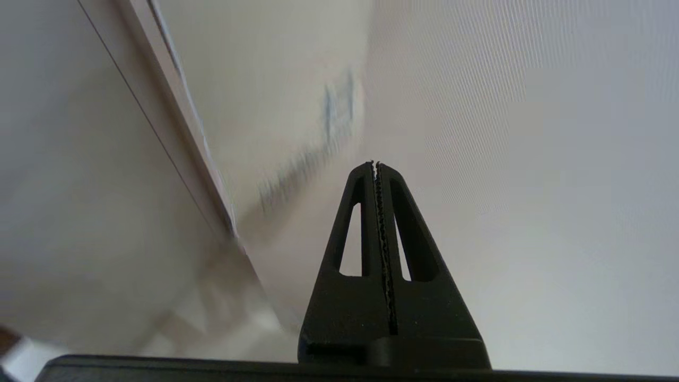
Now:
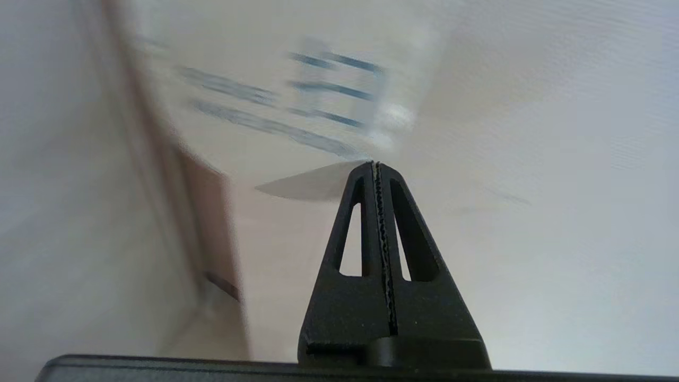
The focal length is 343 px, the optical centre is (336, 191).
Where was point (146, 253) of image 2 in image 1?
[171, 196]
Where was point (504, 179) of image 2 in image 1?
[386, 124]
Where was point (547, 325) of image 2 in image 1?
[459, 242]
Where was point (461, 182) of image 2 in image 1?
[357, 127]
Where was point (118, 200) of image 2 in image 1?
[138, 151]
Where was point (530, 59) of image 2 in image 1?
[369, 29]
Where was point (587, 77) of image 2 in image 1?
[413, 42]
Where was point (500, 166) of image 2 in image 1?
[379, 114]
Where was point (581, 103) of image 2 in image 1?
[416, 62]
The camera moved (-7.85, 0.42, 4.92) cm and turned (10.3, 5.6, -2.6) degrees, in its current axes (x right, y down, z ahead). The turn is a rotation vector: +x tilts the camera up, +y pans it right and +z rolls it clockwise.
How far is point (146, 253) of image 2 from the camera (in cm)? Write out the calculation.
Match in image 1: (171, 196)
Lens distortion: small
With the camera's turn undone = (171, 196) rotated by (-10.3, -5.6, 2.6) degrees = (123, 252)
Shift in x = 123 - 146 = -23 px
Pixels from centre = 123 - 336 = -213 px
Depth = (focal length · move right - pixels from centre · move ahead) / shift = (343 · (-7.85) - (-213) · 4.92) / (-23) = (-2692.55 - (-1047.96)) / (-23) = -1644.59 / (-23) = 71.5 cm
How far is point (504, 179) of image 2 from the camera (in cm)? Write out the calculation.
Match in image 1: (386, 124)
Lens distortion: small
With the camera's turn undone = (386, 124) rotated by (-10.3, -5.6, 2.6) degrees = (353, 188)
Shift in x = 353 - 504 = -151 px
Pixels from centre = 353 - 336 = 17 px
Depth = (focal length · move right - pixels from centre · move ahead) / shift = (343 · (-7.85) - 17 · 4.92) / (-151) = (-2692.55 - 83.64) / (-151) = -2776.19 / (-151) = 18.4 cm
